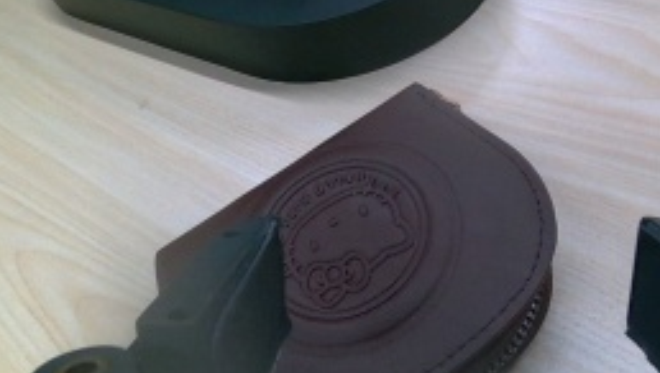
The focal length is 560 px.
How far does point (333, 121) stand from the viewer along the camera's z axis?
224 millimetres

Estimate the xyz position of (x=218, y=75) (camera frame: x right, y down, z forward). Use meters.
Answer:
(-0.049, -0.050, 0.266)

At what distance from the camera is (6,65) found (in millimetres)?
331

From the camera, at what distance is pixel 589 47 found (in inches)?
8.12

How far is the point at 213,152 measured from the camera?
0.235 metres

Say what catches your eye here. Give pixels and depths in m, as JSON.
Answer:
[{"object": "brown pouch", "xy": [405, 295], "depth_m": 0.135}]

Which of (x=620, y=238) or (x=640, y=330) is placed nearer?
(x=640, y=330)

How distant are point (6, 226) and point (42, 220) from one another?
0.017 metres

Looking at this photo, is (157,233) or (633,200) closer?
(633,200)

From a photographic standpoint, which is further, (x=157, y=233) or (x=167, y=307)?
(x=157, y=233)

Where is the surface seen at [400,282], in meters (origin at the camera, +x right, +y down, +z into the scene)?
(0.018, 0.024, 0.138)

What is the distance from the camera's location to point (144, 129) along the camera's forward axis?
258 millimetres

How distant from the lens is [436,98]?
0.168 meters

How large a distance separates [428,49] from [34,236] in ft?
0.575

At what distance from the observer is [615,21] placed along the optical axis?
21.0 centimetres

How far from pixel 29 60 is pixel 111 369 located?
0.306 metres

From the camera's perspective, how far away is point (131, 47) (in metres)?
0.303
